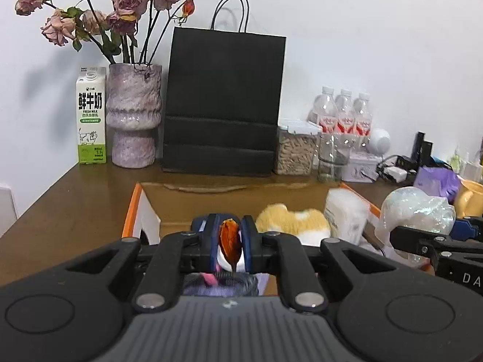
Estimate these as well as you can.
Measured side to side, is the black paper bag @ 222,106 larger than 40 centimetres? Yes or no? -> No
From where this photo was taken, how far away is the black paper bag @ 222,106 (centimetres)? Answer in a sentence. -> Relative to the camera, the black paper bag @ 222,106 sits at a depth of 60.5 centimetres.
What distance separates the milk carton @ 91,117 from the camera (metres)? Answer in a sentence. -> The milk carton @ 91,117 appears at a camera distance of 0.591 metres.
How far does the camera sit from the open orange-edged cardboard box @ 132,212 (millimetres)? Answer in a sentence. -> In camera coordinates, the open orange-edged cardboard box @ 132,212 has a depth of 291 millimetres.
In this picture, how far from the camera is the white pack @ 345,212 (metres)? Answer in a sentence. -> Relative to the camera, the white pack @ 345,212 sits at a depth of 0.335 metres.
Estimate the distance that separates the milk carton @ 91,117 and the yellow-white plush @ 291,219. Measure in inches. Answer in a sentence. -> The estimated distance from the yellow-white plush @ 291,219 to the milk carton @ 91,117 is 20.2 inches.
